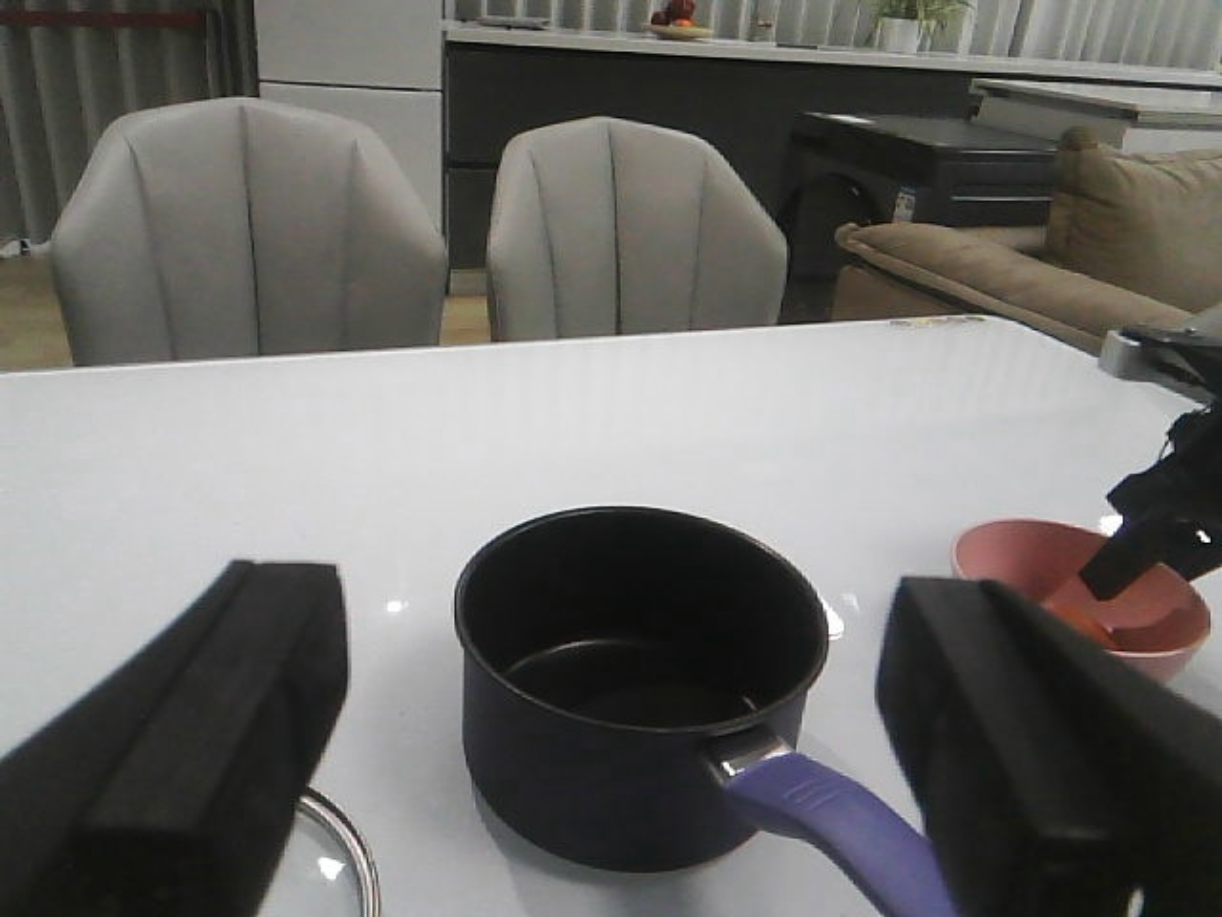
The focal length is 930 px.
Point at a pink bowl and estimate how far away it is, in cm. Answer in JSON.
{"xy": [1156, 619], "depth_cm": 53.1}
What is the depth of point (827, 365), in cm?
98.3
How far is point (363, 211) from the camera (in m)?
1.279
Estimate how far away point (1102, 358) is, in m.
0.548
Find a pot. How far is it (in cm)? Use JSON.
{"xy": [646, 644], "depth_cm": 52.2}
